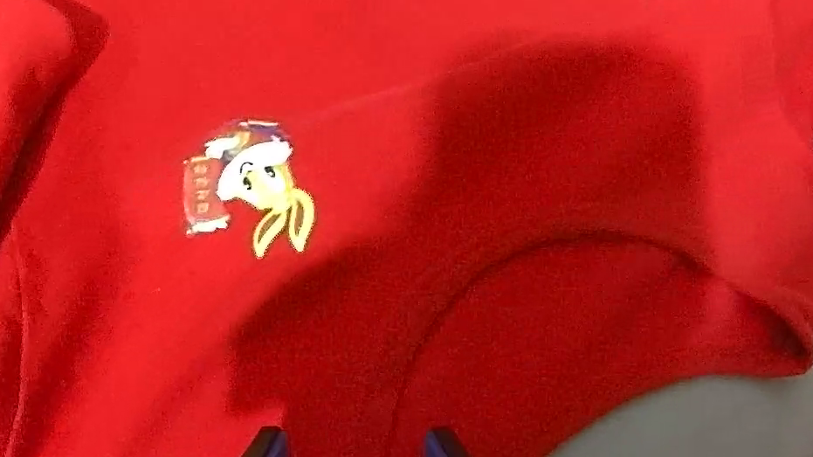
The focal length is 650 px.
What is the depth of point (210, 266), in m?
0.197
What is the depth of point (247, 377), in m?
0.186
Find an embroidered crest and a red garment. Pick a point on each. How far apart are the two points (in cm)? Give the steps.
Embroidered crest: at (243, 165), depth ≈ 21.2 cm
Red garment: at (548, 173), depth ≈ 23.0 cm
Gap across the image ≈ 10.9 cm
Depth gap = 23.0 − 21.2 = 1.8 cm
Total distance = √(gap across the image² + depth gap²) = √(10.9² + 1.8²) = 11.0 cm
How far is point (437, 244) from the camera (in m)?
0.211
